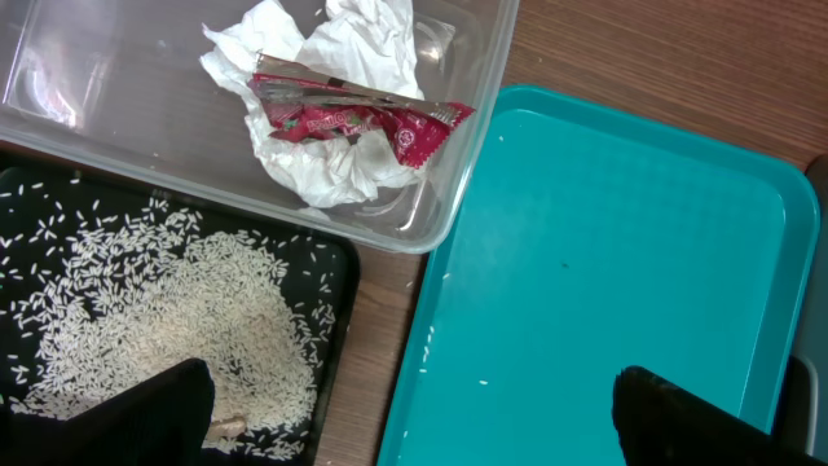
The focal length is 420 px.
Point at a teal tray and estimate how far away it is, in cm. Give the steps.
Position in the image: (619, 260)
Edge pixels: (428, 269), (787, 357)
Apparent size = √((787 - 428)² + (357 - 269)²) = 370 px
Actual size ≈ 30.2 cm
Depth = focal length · actual size / apparent size = 420 · 30.2 / 370 = 34.3 cm
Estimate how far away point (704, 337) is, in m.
0.344
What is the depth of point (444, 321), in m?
0.321
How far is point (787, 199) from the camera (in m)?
0.349
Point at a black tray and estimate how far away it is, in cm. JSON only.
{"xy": [124, 194], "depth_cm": 29.5}
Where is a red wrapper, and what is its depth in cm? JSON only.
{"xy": [317, 114], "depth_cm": 26.3}
